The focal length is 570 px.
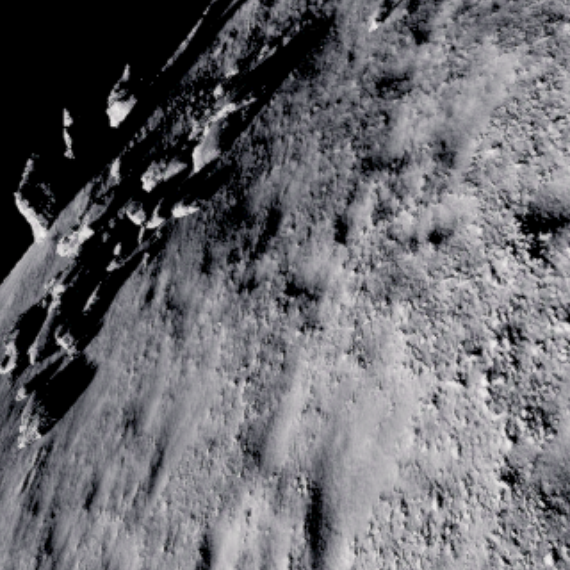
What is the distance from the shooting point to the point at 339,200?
27.6 ft

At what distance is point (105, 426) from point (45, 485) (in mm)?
1781

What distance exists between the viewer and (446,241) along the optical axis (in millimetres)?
5515

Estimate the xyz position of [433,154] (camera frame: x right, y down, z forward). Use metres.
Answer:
(1.84, -1.62, 6.70)

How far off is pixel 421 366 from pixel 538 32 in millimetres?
4182

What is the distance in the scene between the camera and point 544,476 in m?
3.39

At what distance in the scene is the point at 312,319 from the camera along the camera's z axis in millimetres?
7239

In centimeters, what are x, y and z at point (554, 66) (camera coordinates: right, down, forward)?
(280, -226, 537)

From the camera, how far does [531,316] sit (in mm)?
4068

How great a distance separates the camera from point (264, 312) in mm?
8389

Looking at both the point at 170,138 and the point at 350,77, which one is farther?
the point at 170,138

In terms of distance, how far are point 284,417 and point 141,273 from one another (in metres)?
8.14

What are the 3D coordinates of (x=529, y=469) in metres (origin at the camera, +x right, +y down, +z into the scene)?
(1.49, 1.09, 3.50)

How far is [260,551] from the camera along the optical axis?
5.64 meters

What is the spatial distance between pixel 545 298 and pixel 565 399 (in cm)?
82

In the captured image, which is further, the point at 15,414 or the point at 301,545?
the point at 15,414

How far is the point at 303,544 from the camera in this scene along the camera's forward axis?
5.11 meters

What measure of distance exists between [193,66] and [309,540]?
18.9m

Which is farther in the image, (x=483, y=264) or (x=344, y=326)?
(x=344, y=326)

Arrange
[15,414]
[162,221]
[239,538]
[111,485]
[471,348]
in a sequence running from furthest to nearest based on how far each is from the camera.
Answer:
[15,414], [162,221], [111,485], [239,538], [471,348]

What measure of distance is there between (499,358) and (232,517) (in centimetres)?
361

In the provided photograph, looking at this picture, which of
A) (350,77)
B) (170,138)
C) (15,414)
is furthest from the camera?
(170,138)

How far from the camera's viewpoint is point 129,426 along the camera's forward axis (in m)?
10.2
